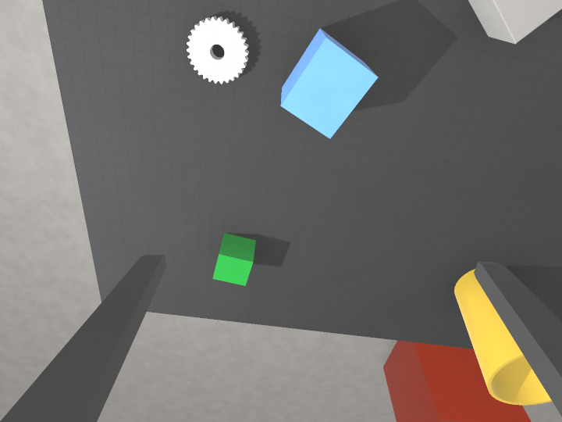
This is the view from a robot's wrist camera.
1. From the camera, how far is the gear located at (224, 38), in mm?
Close to 248 mm.
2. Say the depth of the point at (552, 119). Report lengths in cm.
Approximately 28.4 cm.
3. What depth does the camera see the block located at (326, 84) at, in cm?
Looks like 22.5 cm.
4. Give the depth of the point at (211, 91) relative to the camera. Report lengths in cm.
About 27.7 cm.
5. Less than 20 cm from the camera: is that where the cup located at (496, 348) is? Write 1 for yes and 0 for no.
0
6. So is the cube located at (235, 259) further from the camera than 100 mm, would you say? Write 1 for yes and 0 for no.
1
